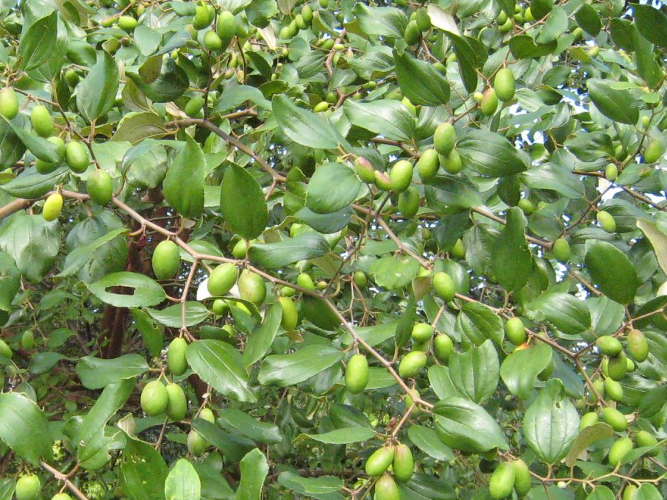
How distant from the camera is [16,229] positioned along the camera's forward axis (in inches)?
41.2

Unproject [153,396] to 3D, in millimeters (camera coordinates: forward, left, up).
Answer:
(957, 180, -147)

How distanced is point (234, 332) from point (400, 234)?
301mm

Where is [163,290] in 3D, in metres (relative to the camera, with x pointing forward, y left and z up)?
(1.04, 0.18, -0.04)

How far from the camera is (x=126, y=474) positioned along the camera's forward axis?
3.10ft

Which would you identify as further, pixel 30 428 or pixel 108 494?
pixel 108 494

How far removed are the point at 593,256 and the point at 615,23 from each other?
0.33m

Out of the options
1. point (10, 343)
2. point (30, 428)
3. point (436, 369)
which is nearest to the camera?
point (30, 428)

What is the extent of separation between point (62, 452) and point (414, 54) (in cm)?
103

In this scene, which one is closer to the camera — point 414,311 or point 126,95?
point 414,311

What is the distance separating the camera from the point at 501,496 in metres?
1.07

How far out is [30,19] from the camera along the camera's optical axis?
1.63 meters

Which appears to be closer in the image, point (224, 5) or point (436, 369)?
point (436, 369)

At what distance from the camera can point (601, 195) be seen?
1445 mm

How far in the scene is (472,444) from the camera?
38.6 inches

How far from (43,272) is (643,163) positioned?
32.8 inches

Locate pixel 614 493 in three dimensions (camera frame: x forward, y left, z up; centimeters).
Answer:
(117, -32, -28)

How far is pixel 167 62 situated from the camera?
4.62ft

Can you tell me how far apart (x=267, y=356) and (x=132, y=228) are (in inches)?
23.6

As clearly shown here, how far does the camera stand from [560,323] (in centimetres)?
121

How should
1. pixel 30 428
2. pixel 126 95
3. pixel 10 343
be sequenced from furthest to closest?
pixel 10 343 → pixel 126 95 → pixel 30 428

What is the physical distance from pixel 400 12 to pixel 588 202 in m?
0.36

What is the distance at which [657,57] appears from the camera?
155 centimetres
